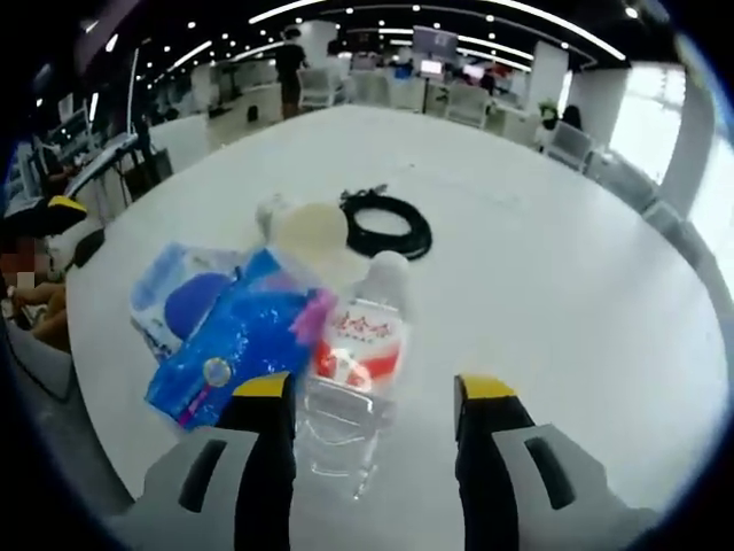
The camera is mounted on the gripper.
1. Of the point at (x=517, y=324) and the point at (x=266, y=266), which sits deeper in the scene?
the point at (x=517, y=324)
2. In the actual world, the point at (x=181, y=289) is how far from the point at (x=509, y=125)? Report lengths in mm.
3114 millimeters
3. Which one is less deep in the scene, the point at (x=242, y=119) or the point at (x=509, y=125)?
the point at (x=509, y=125)
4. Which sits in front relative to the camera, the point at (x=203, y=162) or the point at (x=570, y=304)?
the point at (x=570, y=304)
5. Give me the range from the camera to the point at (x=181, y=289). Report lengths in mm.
187 millimeters
